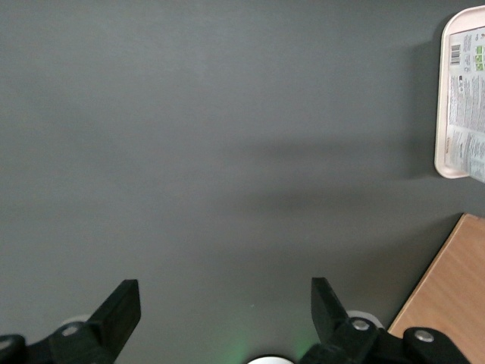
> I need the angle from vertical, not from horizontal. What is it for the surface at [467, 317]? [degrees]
1 deg
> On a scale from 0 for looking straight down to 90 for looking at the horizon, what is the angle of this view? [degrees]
19 deg
